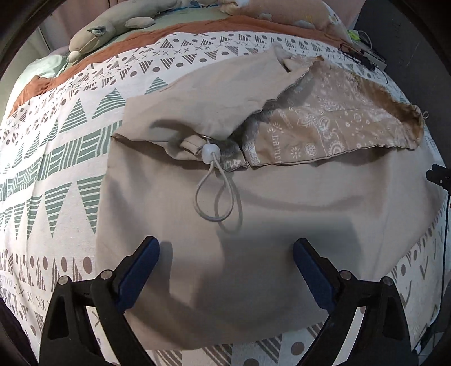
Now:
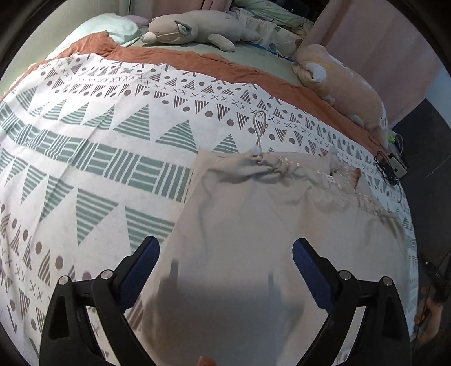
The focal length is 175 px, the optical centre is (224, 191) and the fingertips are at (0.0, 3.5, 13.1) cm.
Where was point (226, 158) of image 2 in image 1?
[153, 94]
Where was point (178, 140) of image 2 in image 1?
[108, 106]
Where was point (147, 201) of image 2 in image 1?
[92, 166]
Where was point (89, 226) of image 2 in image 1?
[56, 215]
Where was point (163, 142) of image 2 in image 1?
[97, 115]
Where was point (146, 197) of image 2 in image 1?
[91, 163]
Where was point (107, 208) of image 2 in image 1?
[65, 191]
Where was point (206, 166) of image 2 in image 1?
[133, 108]
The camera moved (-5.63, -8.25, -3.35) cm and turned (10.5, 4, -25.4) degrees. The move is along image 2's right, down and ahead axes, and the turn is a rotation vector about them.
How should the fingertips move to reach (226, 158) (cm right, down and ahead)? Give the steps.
Match in image 1: (153, 94)
Lens distortion: too large to triangulate
Depth by eye: about 23.0 cm
Right of the camera = (x - centre x) * depth / focal length = (226 - 224) * 23.0 / 175 = 0.3 cm
Down from the camera = (y - centre y) * depth / focal length = (158 - 191) * 23.0 / 175 = -4.3 cm
Offset = (right, down, depth) - fingertips = (0.3, -4.3, 23.0) - (0.0, 3.5, 13.1) = (0.3, -7.8, 9.9) cm
If I closed now, would that point be between the fingertips? no
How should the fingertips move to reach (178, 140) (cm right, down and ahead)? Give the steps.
Match in image 1: (108, 106)
Lens distortion: too large to triangulate
Depth by eye: about 25.2 cm
Right of the camera: about -7.0 cm
Down from the camera: about -7.6 cm
Offset = (right, down, depth) - fingertips = (-7.0, -7.6, 25.2) - (0.0, 3.5, 13.1) = (-7.0, -11.1, 12.1) cm
If I closed now, would that point be between the fingertips? no
